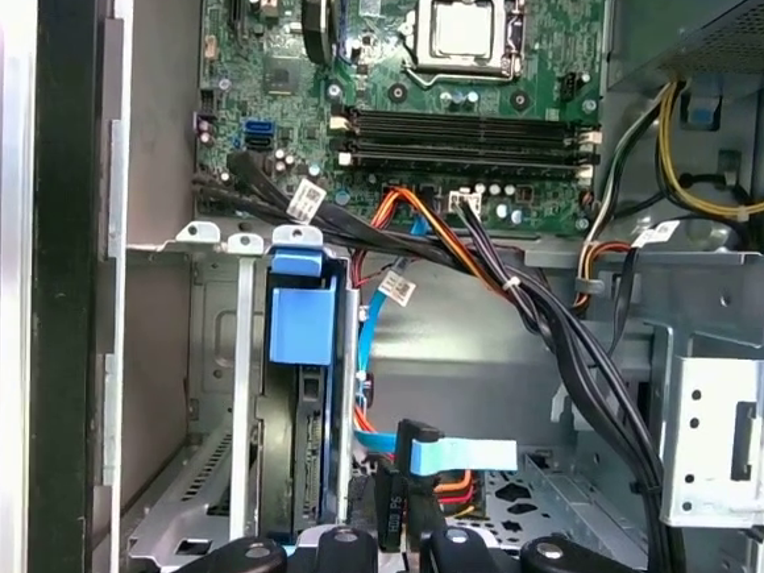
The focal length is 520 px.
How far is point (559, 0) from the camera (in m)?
0.315
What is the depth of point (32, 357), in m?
0.163
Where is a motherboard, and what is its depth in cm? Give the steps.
Pixel: (441, 78)
Endpoints: (200, 82), (598, 98)
Size in pixels = √((598 − 200)² + (98 − 82)²) = 398 px
Real size ≈ 24.2 cm
Distance from the camera = focal length × real size / size in pixels = 520 × 24.2 / 398 = 31.6 cm
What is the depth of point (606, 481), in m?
0.294
